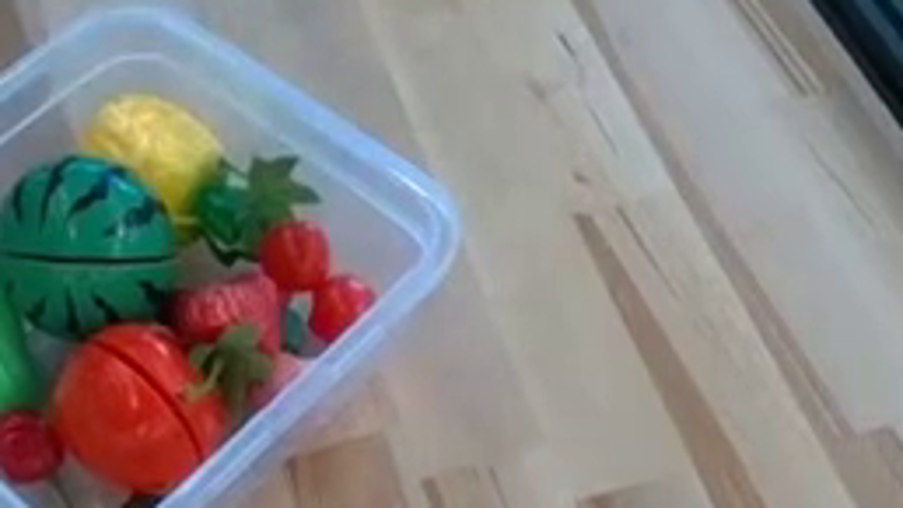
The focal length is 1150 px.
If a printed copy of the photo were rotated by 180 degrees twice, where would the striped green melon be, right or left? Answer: left
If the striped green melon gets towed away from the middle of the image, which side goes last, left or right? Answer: right
